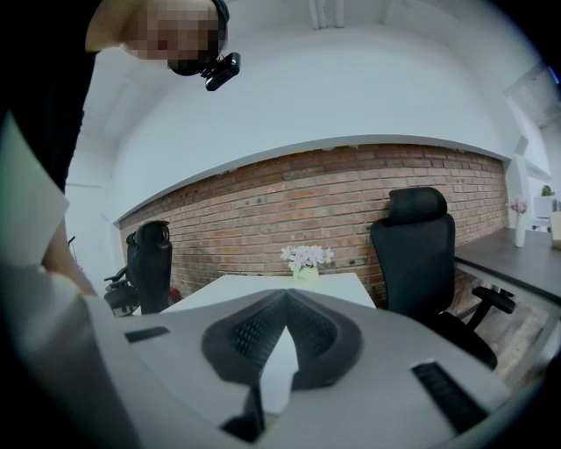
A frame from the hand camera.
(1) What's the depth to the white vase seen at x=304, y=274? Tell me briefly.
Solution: Close to 0.589 m.
